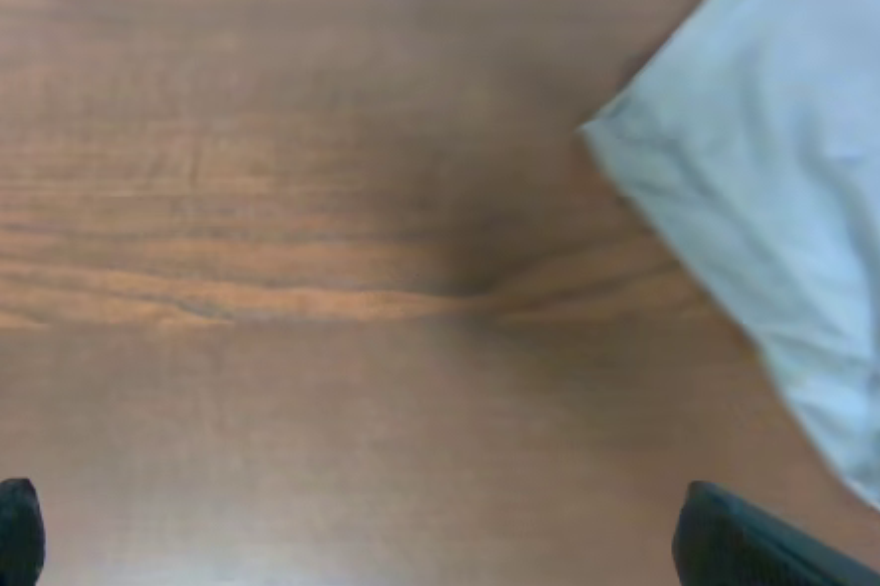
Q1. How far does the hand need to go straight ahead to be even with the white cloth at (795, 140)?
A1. 28.2 centimetres

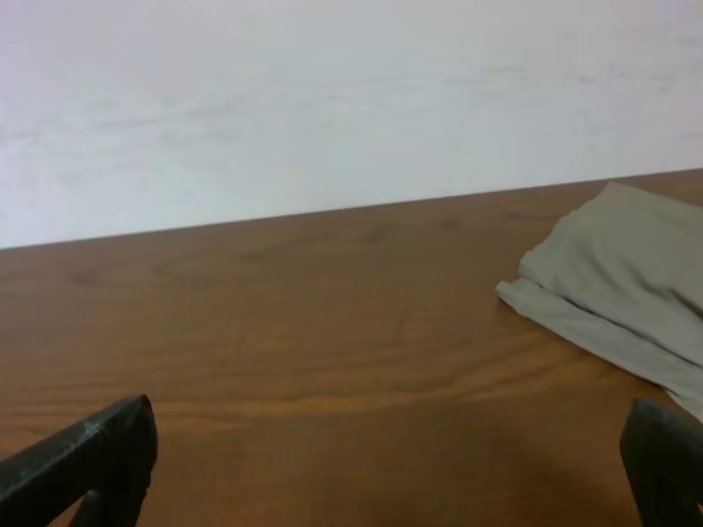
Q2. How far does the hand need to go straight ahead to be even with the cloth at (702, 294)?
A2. 25.5 centimetres

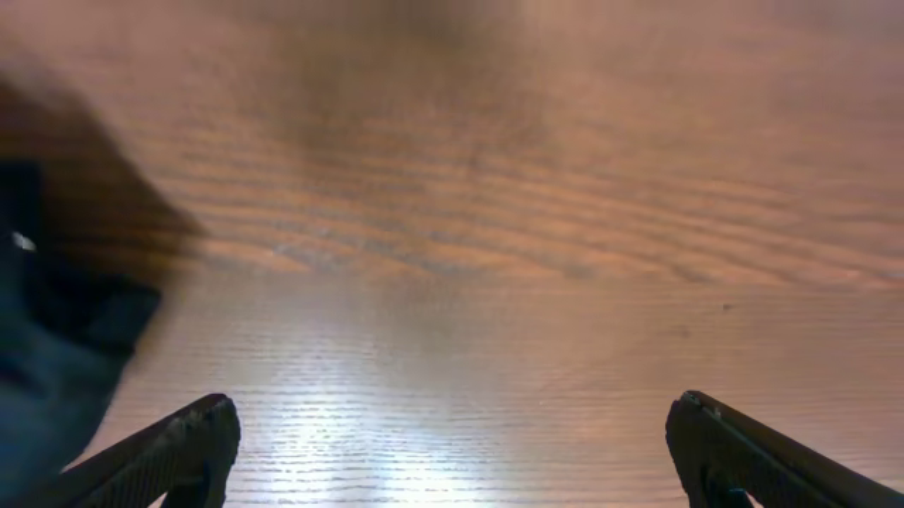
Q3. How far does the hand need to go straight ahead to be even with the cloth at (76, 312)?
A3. 8.5 centimetres

